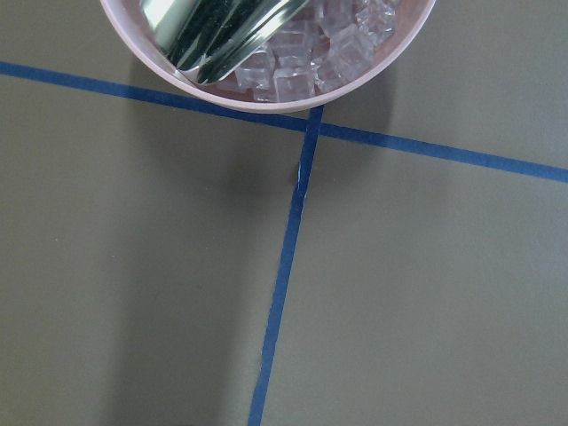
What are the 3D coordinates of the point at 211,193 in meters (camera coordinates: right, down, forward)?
(-0.057, -0.014, 0.320)

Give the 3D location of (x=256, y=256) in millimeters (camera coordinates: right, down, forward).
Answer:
(-23, 35, 319)

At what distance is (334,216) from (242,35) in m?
0.145

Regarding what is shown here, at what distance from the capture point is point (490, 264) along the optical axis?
12.46 inches

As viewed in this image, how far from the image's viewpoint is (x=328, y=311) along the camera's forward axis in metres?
0.318

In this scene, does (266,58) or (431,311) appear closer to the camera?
(266,58)

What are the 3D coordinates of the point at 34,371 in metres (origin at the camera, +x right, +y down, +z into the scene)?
(-0.197, 0.125, 0.320)

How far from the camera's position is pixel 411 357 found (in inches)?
12.47

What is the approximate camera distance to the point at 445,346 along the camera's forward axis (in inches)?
12.46

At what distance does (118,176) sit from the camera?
1.053ft

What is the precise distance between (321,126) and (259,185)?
6.6 centimetres

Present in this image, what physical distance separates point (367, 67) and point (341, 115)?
5.9 centimetres

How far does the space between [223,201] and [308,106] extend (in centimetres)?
11.8

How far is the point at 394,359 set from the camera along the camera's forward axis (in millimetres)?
317

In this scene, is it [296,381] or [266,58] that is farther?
[296,381]

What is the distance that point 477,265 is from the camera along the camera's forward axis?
0.317 meters

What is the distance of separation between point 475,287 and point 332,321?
0.372 feet

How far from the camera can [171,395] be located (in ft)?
1.046

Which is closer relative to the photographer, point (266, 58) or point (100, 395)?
point (266, 58)

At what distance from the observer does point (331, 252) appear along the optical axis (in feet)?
1.043

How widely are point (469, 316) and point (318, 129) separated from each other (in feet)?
0.611
